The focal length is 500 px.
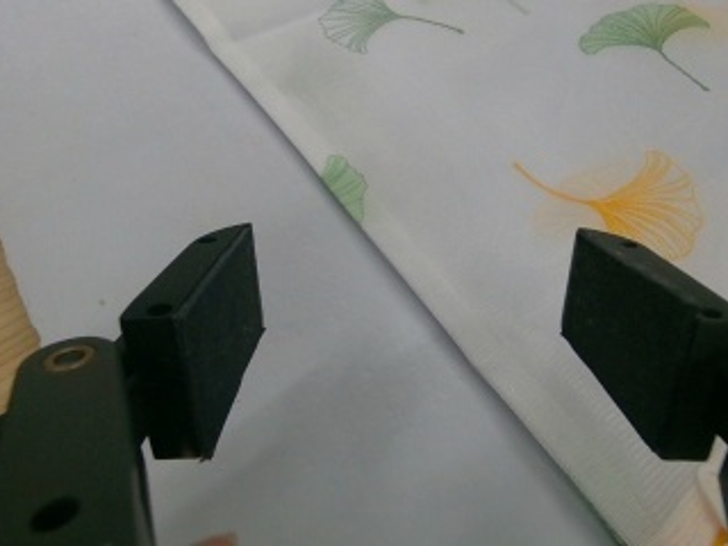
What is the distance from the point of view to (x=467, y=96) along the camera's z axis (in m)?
0.189

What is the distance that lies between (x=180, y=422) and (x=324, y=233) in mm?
90

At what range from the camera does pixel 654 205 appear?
0.525ft

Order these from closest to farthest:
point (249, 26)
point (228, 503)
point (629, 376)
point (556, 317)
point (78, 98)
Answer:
point (629, 376), point (228, 503), point (556, 317), point (78, 98), point (249, 26)

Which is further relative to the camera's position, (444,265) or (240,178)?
(240,178)

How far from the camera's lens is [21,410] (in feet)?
0.209

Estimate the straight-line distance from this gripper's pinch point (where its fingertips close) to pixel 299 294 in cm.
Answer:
4.9

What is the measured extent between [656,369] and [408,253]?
8.4 cm

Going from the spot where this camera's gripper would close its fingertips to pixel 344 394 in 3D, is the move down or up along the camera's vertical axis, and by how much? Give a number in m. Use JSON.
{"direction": "down", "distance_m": 0.037}

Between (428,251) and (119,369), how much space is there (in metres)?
0.101

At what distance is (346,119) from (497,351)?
4.03 inches

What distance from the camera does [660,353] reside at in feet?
0.256

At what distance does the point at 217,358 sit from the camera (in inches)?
3.34

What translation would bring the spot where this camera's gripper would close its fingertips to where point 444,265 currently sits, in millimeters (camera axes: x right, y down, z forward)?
(16, 2, 43)

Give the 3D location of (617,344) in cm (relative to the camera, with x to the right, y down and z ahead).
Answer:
(4.7, 1.3, 8.9)

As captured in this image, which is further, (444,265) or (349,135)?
(349,135)

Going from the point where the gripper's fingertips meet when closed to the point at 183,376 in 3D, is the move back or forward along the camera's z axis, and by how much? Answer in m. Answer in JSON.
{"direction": "back", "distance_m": 0.032}

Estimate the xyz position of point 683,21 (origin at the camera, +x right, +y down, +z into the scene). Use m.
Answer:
(0.141, -0.111, 0.211)

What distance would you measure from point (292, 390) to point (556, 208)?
0.334ft

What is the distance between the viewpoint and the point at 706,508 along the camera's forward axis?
0.374ft

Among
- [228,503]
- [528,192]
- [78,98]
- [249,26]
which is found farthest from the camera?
[249,26]

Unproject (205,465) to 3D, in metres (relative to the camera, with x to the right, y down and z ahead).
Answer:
(-0.039, 0.048, 0.124)

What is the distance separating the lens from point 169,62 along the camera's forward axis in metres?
0.205

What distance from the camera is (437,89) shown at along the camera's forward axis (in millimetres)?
192

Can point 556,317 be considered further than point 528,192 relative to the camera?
No

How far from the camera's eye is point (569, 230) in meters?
0.156
